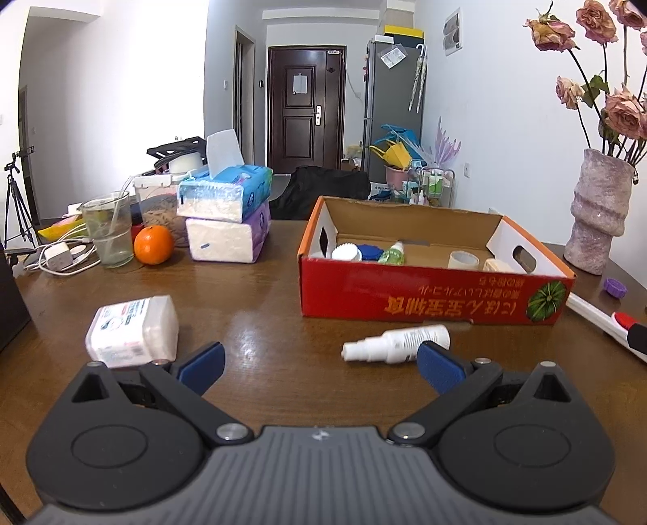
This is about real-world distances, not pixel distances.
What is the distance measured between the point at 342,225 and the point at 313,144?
14.275 feet

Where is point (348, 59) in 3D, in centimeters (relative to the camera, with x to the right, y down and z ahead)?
(40.1, -315.2, 373.0)

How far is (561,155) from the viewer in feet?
2.568

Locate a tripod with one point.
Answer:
(16,194)

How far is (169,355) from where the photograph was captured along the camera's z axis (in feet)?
0.772

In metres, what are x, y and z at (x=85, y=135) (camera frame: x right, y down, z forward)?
(-2.560, -1.450, 2.282)

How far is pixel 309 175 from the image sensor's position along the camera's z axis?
1710 mm

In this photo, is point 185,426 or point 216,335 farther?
point 216,335

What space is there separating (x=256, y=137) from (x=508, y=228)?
4.104m

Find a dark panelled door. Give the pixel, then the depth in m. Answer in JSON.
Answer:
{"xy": [301, 107], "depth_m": 4.170}

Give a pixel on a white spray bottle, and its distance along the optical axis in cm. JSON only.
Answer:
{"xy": [398, 343], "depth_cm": 24.8}

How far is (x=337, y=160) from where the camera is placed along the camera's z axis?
4515 millimetres

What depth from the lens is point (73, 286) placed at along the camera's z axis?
0.343 m

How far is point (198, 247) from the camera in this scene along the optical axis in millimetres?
411

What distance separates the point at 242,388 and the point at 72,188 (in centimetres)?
388.8

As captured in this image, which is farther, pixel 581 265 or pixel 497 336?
pixel 581 265

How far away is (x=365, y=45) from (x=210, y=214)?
15.277 ft

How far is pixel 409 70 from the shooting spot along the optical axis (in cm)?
238.2

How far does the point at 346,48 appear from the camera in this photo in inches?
143.45

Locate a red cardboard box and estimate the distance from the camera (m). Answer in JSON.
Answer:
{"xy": [429, 297], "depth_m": 0.292}

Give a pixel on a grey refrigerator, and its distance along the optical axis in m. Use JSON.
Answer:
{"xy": [390, 105], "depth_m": 2.602}

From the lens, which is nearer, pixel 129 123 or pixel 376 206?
pixel 376 206
